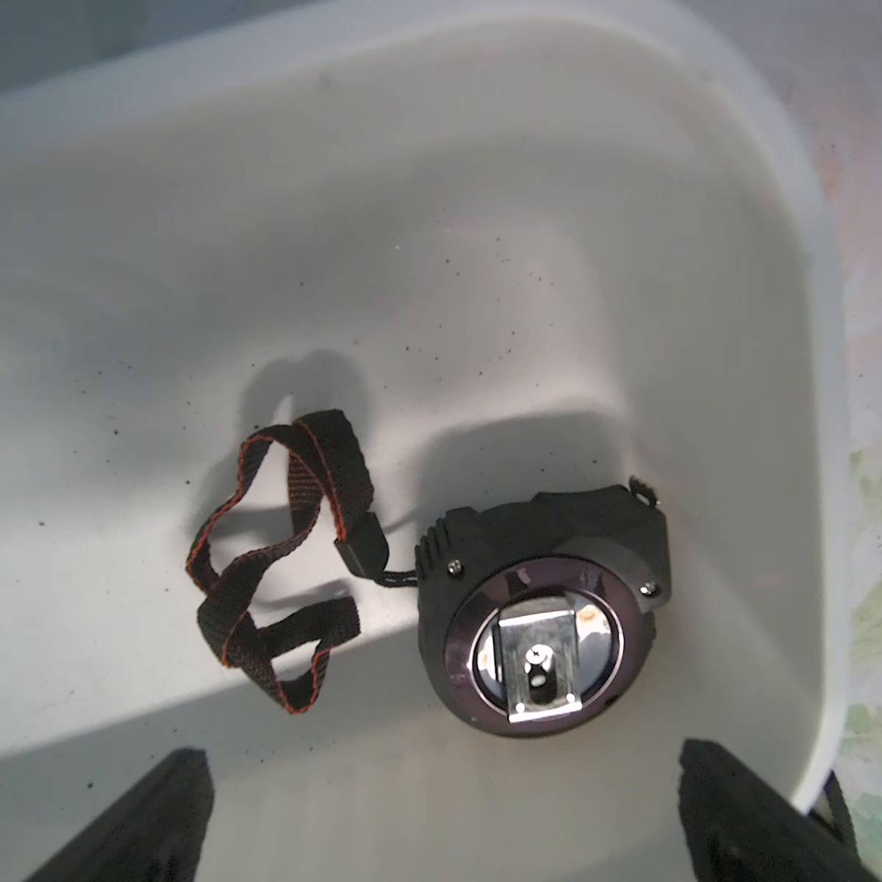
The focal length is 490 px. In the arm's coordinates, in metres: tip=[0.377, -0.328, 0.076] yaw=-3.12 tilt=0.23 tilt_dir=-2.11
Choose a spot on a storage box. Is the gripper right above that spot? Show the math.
Storage box: at (822, 365)
Where the gripper would land: (430, 665)
Error right in the picture ≈ 0.058 m
Error up in the picture ≈ 0.069 m
Picture right, in the arm's axes = (cos(yaw), sin(yaw)) = (cos(-3.12), sin(-3.12)) = (-1.000, -0.022)
Picture up, in the arm's axes = (-sin(yaw), cos(yaw)) = (0.022, -1.000)
Move = error right × picture right + error up × picture up = 0.058 × (-1.000, -0.022) + 0.069 × (0.022, -1.000) = (-0.056, -0.070) m
New position = tip + move = (0.377, -0.328) + (-0.056, -0.070) = (0.321, -0.398) m
Length of the move = √((-0.056)² + (-0.070)²) = 0.090 m
Lined up (within 0.02 m)? 0.090 ≥ 0.02, so no
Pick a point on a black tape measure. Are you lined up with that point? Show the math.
Black tape measure: at (548, 612)
Where the gripper would land: (430, 665)
Error right in the picture ≈ 0.027 m
Error up in the picture ≈ 0.013 m
Picture right, in the arm's axes = (cos(yaw), sin(yaw)) = (cos(-3.12), sin(-3.12)) = (-1.000, -0.022)
Picture up, in the arm's axes = (-sin(yaw), cos(yaw)) = (0.022, -1.000)
Move = error right × picture right + error up × picture up = 0.027 × (-1.000, -0.022) + 0.013 × (0.022, -1.000) = (-0.027, -0.014) m
New position = tip + move = (0.377, -0.328) + (-0.027, -0.014) = (0.350, -0.342) m
Length of the move = √((-0.027)² + (-0.014)²) = 0.030 m
Lined up (within 0.02 m)? 0.030 ≥ 0.02, so no
